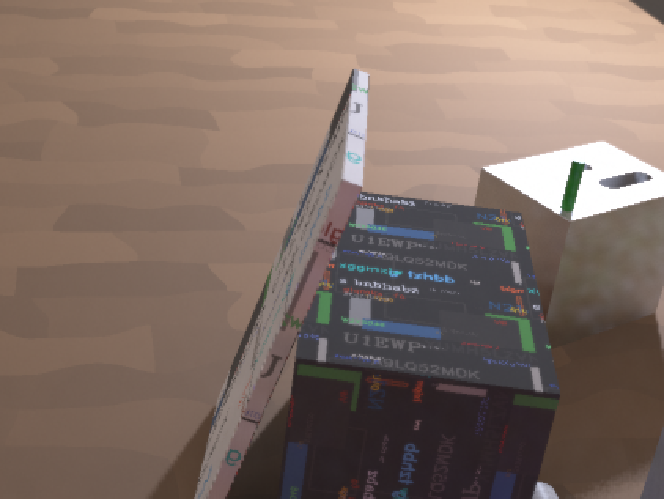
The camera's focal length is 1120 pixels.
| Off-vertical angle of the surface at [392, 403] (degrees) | 0 deg |
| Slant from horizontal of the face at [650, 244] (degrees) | 90 deg |
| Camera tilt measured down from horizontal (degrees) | 29 deg |
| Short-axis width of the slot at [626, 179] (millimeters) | 12 millimetres |
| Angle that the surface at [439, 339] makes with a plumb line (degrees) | 90 deg |
